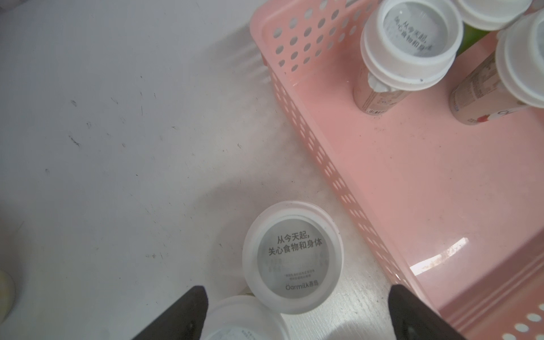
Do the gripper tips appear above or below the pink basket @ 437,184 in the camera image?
The gripper tips appear below the pink basket @ 437,184 in the camera image.
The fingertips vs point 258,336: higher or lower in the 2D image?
In the 2D image, the fingertips appear higher than point 258,336.
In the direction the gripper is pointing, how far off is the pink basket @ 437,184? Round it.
Still 0.12 m.
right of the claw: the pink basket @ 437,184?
Yes
